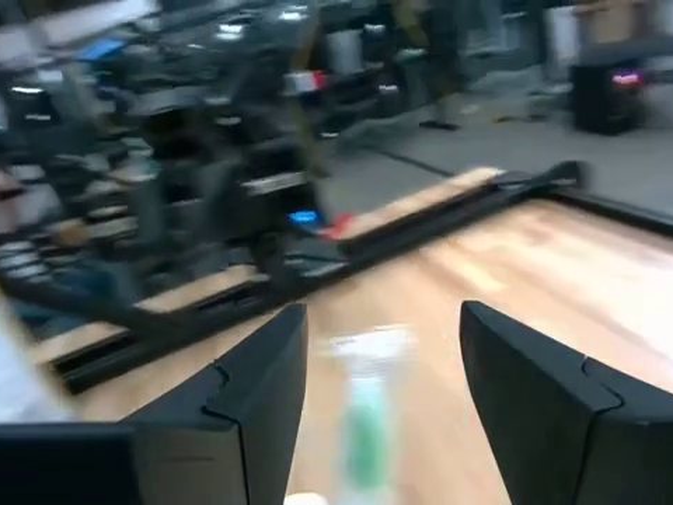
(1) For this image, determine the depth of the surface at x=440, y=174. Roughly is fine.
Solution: around 3.2 metres
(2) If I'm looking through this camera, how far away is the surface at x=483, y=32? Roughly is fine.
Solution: around 4.5 metres
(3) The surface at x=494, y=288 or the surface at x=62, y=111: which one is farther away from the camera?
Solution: the surface at x=62, y=111
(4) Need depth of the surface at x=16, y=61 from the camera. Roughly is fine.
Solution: around 3.8 metres
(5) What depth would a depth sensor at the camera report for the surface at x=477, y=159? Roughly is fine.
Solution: around 3.2 metres
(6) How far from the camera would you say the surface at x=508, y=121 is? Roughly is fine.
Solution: around 3.9 metres
